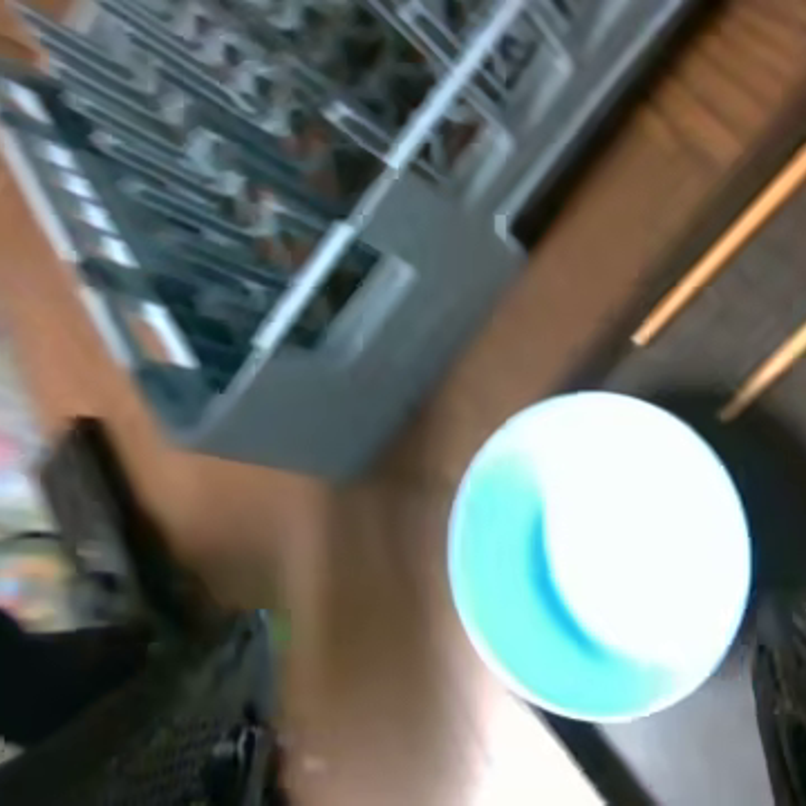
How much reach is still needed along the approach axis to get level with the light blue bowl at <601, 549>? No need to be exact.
Approximately 0.19 meters
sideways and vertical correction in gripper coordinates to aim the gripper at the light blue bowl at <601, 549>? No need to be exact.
Right by 0.04 meters and down by 0.12 meters
